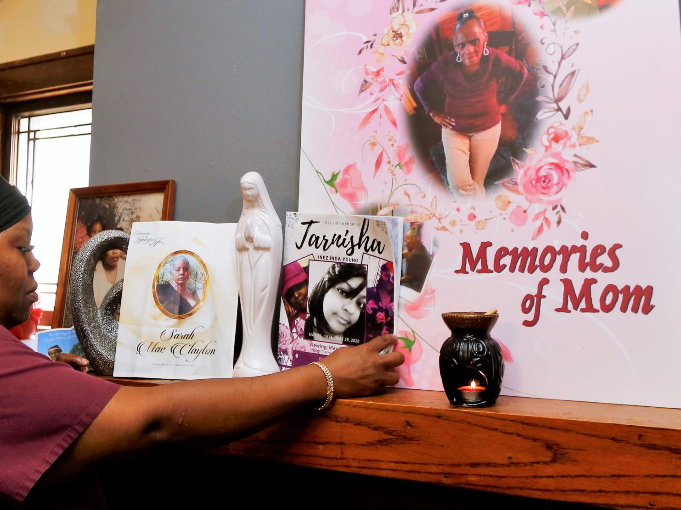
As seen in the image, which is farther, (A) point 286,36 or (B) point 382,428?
(A) point 286,36

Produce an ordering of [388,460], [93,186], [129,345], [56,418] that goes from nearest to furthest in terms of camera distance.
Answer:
[56,418], [388,460], [129,345], [93,186]

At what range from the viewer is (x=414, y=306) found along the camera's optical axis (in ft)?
4.01

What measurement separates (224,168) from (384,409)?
69 cm

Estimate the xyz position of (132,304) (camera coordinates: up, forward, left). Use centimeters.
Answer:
(-10, 130, 42)

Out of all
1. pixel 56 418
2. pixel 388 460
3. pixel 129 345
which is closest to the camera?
pixel 56 418

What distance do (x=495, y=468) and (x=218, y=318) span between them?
22.6 inches

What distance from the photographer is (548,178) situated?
1179 mm

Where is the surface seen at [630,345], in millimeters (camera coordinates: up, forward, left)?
(-141, 1105, -449)

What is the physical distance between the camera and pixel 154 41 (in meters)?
1.55

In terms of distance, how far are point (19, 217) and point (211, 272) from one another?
388 millimetres

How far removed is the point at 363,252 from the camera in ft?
3.97

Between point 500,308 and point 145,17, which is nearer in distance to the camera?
point 500,308

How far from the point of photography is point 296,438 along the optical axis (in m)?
1.08

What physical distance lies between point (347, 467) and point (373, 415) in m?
0.10

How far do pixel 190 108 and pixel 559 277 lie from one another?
874 millimetres

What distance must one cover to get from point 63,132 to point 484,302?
1.97 metres

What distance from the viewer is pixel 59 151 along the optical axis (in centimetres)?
252

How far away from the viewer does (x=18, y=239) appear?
1021 millimetres

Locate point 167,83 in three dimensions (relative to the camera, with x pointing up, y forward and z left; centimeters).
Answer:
(41, 153, 41)

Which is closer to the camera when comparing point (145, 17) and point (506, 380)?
point (506, 380)

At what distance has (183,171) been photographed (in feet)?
4.90

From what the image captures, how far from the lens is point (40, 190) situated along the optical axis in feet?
8.42
